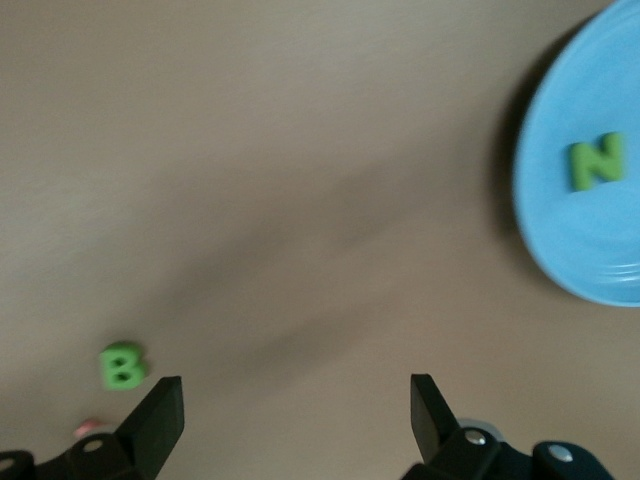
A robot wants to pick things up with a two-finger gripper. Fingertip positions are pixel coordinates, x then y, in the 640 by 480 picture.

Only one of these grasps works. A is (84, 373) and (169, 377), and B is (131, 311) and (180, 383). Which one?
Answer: A

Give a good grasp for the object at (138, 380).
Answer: [[92, 364], [158, 362]]

